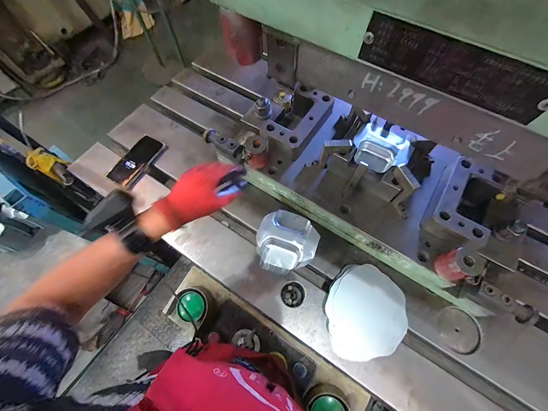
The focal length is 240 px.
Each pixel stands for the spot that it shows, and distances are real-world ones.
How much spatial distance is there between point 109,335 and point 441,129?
158.0 centimetres

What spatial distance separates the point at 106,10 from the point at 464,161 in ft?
9.299

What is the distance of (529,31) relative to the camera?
0.504 ft

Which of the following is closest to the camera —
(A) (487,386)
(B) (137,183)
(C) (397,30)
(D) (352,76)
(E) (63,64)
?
(C) (397,30)

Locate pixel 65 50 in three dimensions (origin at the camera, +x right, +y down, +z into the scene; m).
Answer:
(-1.700, -1.265, 1.973)

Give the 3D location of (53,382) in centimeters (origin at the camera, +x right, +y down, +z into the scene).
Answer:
(-20.8, 16.7, 22.8)

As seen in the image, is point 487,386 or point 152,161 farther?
point 152,161

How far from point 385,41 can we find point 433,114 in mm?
106

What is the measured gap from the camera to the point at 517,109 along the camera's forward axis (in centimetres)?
19.1

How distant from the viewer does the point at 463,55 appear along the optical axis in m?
0.184

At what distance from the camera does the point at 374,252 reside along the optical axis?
0.547 m

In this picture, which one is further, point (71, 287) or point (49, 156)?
point (49, 156)

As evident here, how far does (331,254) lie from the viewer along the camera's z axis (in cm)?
56.7

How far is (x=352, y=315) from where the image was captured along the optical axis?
49.6cm

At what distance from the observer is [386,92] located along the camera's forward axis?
27.1cm

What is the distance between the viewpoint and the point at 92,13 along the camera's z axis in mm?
2011

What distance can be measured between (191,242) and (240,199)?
0.513 feet

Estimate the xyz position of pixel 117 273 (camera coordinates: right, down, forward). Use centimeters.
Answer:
(-22.8, 9.9, 35.1)

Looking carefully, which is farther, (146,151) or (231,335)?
(146,151)

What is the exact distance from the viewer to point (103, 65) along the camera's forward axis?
2151 millimetres

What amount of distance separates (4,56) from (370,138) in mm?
2751

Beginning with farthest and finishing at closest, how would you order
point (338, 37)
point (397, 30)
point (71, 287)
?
1. point (71, 287)
2. point (338, 37)
3. point (397, 30)

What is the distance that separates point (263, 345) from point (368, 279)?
11.12 inches
